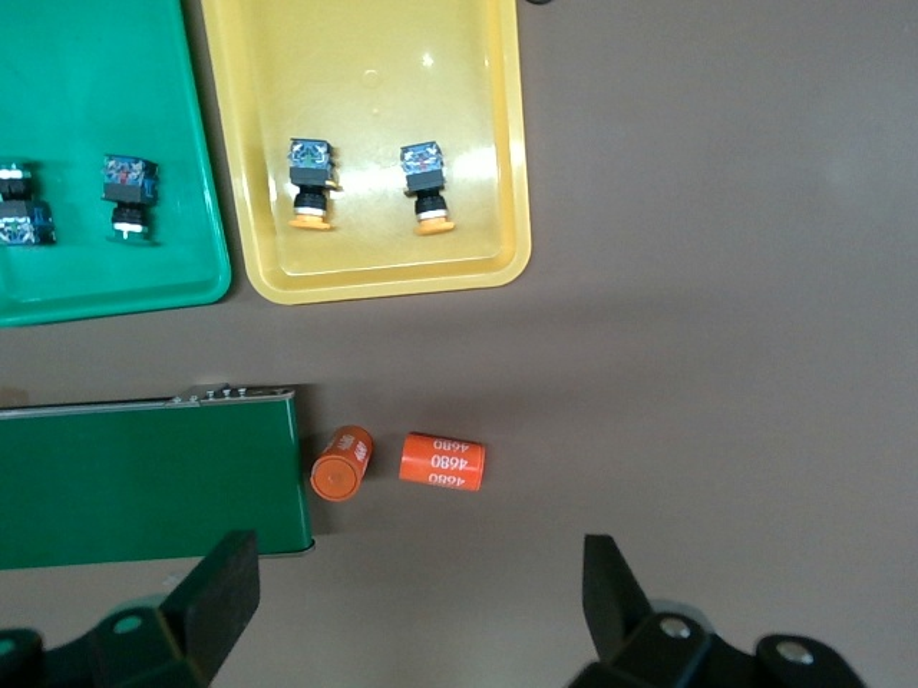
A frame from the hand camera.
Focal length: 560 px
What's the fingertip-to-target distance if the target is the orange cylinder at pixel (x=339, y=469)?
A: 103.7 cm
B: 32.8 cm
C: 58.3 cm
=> B
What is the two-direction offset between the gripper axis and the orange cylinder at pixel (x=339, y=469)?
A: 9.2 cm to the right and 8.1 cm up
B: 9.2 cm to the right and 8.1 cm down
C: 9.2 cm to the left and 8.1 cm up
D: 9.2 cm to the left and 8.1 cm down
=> D
